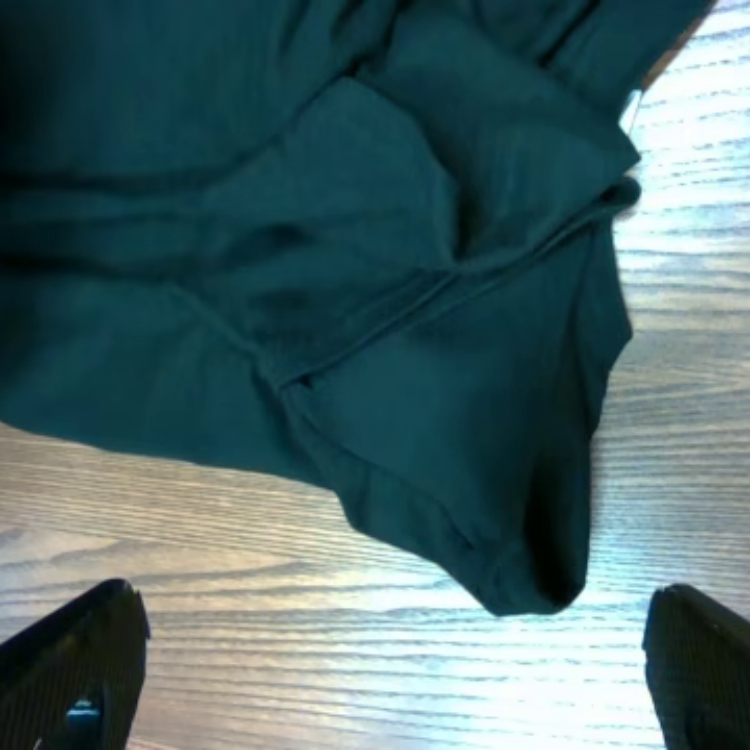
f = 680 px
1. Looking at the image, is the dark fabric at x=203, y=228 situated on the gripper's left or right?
Left.
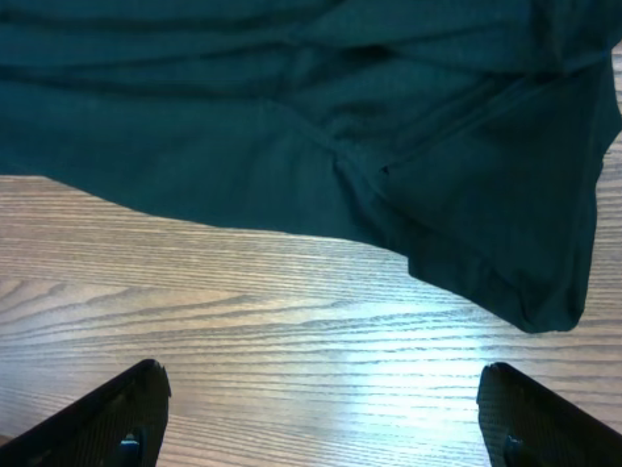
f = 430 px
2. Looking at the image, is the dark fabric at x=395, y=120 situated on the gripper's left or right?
Right.
